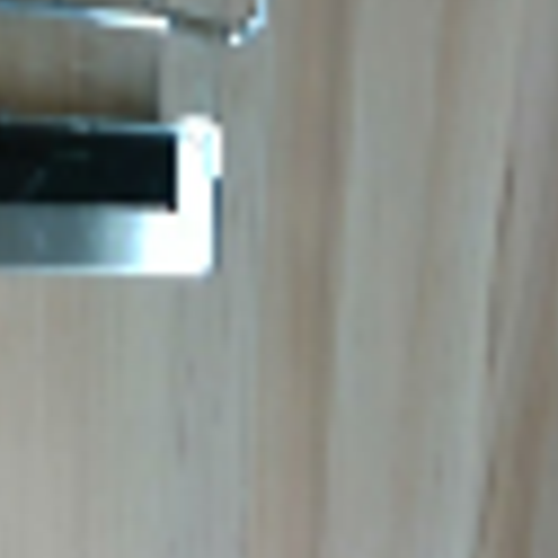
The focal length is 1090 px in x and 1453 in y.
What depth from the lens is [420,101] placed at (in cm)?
39.7

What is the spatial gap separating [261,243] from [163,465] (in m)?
0.068

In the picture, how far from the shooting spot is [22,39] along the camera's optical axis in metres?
0.347

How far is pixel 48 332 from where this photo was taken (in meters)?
0.366

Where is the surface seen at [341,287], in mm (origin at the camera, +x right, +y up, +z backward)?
(22, -2, -395)

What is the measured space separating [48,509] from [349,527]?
114mm

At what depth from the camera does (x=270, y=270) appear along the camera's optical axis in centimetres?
38.6

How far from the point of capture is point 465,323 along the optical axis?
412 millimetres

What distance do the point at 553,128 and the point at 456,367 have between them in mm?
76

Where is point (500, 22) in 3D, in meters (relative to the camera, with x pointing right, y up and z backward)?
(0.081, 0.070, -0.405)

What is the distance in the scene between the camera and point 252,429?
395 mm

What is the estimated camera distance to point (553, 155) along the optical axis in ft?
1.357

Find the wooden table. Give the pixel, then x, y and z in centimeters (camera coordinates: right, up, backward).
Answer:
(447, 465), at (6.5, -5.4, -42.1)

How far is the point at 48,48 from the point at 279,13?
78 millimetres

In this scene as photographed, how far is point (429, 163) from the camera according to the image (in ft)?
1.309
